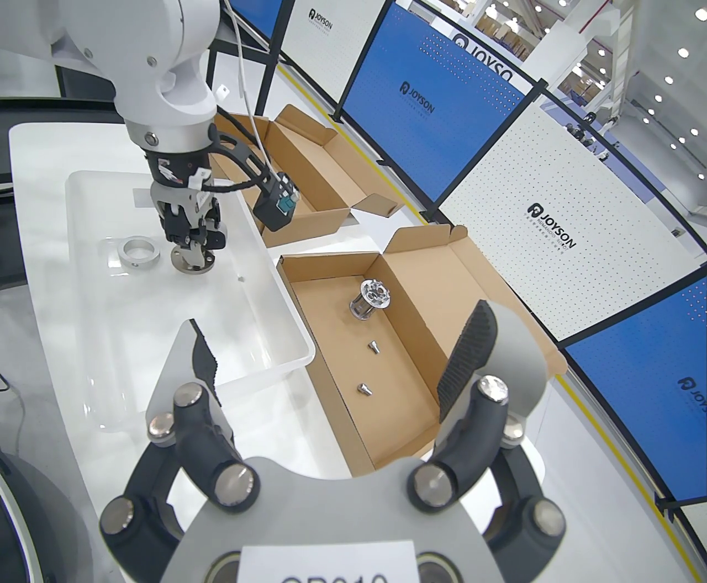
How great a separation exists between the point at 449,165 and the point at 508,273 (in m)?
0.942

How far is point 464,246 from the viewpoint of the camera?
56.3 cm

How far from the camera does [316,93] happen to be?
285.1 cm

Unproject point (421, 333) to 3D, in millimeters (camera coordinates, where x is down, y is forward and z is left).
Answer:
(80, 451, -131)

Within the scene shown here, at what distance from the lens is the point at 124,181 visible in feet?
1.053

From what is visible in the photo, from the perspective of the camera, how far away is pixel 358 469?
292mm

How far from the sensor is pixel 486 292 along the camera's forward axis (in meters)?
0.529

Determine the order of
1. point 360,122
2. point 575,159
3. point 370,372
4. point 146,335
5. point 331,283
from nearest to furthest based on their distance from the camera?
point 146,335 → point 370,372 → point 331,283 → point 575,159 → point 360,122

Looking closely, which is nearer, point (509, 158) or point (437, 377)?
point (437, 377)

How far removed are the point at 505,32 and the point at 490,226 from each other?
7.913ft

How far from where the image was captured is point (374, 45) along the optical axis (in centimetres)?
220.7

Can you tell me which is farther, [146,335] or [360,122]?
[360,122]

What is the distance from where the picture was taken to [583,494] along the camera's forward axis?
4.172 feet

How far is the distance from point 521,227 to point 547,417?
3.968ft

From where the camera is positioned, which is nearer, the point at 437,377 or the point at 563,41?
the point at 437,377

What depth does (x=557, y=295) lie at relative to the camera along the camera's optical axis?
174.4cm

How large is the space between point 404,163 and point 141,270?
7.707 ft

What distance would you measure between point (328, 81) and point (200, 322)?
3.183m

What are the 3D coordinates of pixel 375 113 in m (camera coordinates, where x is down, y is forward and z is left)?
(-1.578, 2.358, -0.286)

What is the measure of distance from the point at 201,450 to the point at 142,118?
252 mm

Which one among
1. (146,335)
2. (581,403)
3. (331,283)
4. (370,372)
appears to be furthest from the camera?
(581,403)

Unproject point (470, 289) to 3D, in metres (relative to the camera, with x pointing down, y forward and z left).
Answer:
(0.005, 0.521, -0.249)

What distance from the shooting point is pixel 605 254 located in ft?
4.935
